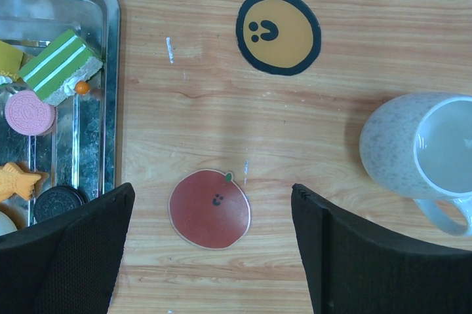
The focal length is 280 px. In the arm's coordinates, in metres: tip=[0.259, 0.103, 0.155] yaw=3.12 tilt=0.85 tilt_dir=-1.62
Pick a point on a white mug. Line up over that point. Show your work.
White mug: at (448, 147)
Going straight down, the gripper lands at: (213, 171)
Gap right in the image ~ 0.219 m
Gap up in the image ~ 0.025 m
Image right, in the arm's axes = (cos(yaw), sin(yaw)) = (cos(3.12), sin(3.12)) = (-1.000, 0.022)
Image up, in the arm's axes = (-sin(yaw), cos(yaw)) = (-0.022, -1.000)
Move = gap right * image right + gap up * image up = 0.219 * (-1.000, 0.022) + 0.025 * (-0.022, -1.000) = (-0.220, -0.020) m
Target = tip + move = (0.259, 0.103) + (-0.220, -0.020) = (0.039, 0.083) m
Length of the move = sqrt((-0.220)**2 + (-0.020)**2) = 0.221 m
Lined up before the move (within 0.02 m)? 0.221 >= 0.02, so no
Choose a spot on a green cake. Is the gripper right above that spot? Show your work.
Green cake: at (61, 65)
Going straight down, the gripper lands at: (213, 171)
Gap right in the image ~ -0.139 m
Gap up in the image ~ 0.098 m
Image right, in the arm's axes = (cos(yaw), sin(yaw)) = (cos(3.12), sin(3.12)) = (-1.000, 0.022)
Image up, in the arm's axes = (-sin(yaw), cos(yaw)) = (-0.022, -1.000)
Move = gap right * image right + gap up * image up = -0.139 * (-1.000, 0.022) + 0.098 * (-0.022, -1.000) = (0.137, -0.101) m
Target = tip + move = (0.259, 0.103) + (0.137, -0.101) = (0.396, 0.002) m
Length of the move = sqrt(0.137**2 + (-0.101)**2) = 0.170 m
Lined up (within 0.02 m)? 0.170 >= 0.02, so no
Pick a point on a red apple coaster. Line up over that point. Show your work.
Red apple coaster: at (210, 223)
Going straight down, the gripper lands at: (213, 171)
Gap right in the image ~ -0.004 m
Gap up in the image ~ -0.055 m
Image right, in the arm's axes = (cos(yaw), sin(yaw)) = (cos(3.12), sin(3.12)) = (-1.000, 0.022)
Image up, in the arm's axes = (-sin(yaw), cos(yaw)) = (-0.022, -1.000)
Move = gap right * image right + gap up * image up = -0.004 * (-1.000, 0.022) + (-0.055) * (-0.022, -1.000) = (0.005, 0.055) m
Target = tip + move = (0.259, 0.103) + (0.005, 0.055) = (0.264, 0.158) m
Length of the move = sqrt(0.005**2 + 0.055**2) = 0.055 m
Lined up before the move (within 0.02 m)? 0.055 >= 0.02, so no
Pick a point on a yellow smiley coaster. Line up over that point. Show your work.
Yellow smiley coaster: at (278, 34)
Going straight down, the gripper lands at: (213, 171)
Gap right in the image ~ 0.066 m
Gap up in the image ~ 0.140 m
Image right, in the arm's axes = (cos(yaw), sin(yaw)) = (cos(3.12), sin(3.12)) = (-1.000, 0.022)
Image up, in the arm's axes = (-sin(yaw), cos(yaw)) = (-0.022, -1.000)
Move = gap right * image right + gap up * image up = 0.066 * (-1.000, 0.022) + 0.140 * (-0.022, -1.000) = (-0.069, -0.139) m
Target = tip + move = (0.259, 0.103) + (-0.069, -0.139) = (0.190, -0.036) m
Length of the move = sqrt((-0.069)**2 + (-0.139)**2) = 0.155 m
Lined up before the move (within 0.02 m)? 0.155 >= 0.02, so no
